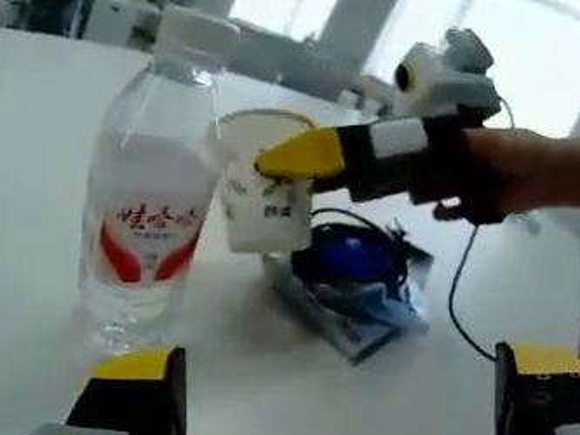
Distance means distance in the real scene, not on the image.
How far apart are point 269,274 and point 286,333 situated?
5.9 cm

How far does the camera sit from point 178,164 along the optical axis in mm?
135

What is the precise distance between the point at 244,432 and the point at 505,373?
14.5cm

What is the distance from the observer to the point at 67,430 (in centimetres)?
6.3

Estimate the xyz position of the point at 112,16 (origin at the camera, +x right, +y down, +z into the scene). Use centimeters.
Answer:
(-150.5, -159.2, 244.2)

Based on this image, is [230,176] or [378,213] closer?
[230,176]

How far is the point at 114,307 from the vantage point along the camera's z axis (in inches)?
6.24

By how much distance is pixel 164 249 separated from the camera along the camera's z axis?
0.496 feet

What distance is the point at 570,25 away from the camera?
177.2cm

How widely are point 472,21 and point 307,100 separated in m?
1.97

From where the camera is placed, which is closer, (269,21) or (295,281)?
(295,281)

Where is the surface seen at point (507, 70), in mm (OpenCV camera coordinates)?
(1535, -1039, 2144)

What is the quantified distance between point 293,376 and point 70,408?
0.454ft

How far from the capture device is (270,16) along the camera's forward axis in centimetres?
361.8

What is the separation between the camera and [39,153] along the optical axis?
0.31 meters

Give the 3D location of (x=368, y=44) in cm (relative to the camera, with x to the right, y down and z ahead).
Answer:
(65.5, -149.1, 288.2)

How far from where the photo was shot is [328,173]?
0.20 metres

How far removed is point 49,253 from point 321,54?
2.62 m

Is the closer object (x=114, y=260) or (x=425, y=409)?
(x=114, y=260)

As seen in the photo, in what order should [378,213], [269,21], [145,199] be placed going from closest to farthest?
[145,199] → [378,213] → [269,21]

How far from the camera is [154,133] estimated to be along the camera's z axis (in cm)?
12.8

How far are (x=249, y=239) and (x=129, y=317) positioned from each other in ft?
0.27

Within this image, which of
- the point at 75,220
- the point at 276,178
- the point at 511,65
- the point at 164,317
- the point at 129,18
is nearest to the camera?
the point at 164,317
